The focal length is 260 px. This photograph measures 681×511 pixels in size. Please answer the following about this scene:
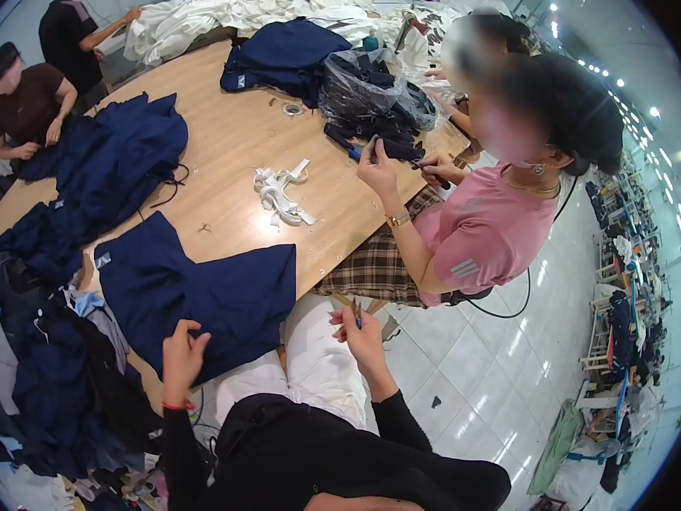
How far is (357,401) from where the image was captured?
1.877 ft

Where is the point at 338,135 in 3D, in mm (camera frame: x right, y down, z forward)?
(0, -385, 781)

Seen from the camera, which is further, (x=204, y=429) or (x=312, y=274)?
(x=204, y=429)

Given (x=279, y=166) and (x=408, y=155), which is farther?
(x=279, y=166)

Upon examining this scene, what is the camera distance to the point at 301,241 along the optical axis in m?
0.660

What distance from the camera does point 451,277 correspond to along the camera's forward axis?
1.527ft

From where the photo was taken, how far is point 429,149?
912mm

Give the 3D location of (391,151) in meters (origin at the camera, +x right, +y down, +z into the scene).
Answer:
(0.126, -0.246, 0.584)

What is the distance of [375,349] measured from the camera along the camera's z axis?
46.2 cm

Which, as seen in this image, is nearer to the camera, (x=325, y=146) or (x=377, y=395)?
(x=377, y=395)

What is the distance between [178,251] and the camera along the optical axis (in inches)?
21.91

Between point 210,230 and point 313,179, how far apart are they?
321mm

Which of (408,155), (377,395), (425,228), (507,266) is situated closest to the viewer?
(507,266)

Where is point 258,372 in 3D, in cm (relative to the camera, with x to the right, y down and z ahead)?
(-19.7, 29.0, 57.8)

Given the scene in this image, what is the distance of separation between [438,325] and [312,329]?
1.206 m

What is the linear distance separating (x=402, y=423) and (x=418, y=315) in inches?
48.24

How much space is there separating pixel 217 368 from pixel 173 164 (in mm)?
558

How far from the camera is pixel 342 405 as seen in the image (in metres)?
0.530

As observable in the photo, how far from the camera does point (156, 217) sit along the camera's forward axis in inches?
22.49

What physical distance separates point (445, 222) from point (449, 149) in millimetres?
619

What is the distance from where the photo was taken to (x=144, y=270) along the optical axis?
0.515 metres

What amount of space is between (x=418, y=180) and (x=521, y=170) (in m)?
0.460

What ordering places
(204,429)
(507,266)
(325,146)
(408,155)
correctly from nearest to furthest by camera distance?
1. (507,266)
2. (408,155)
3. (325,146)
4. (204,429)
